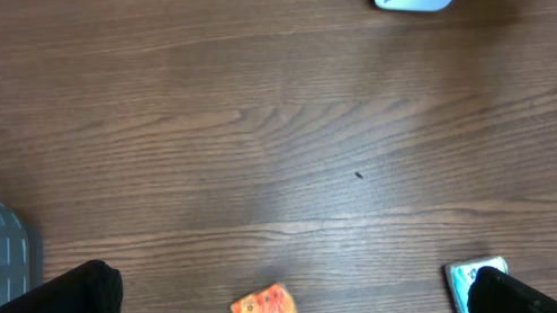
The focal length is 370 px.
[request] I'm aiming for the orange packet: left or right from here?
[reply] left
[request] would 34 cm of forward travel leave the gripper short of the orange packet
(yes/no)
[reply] no
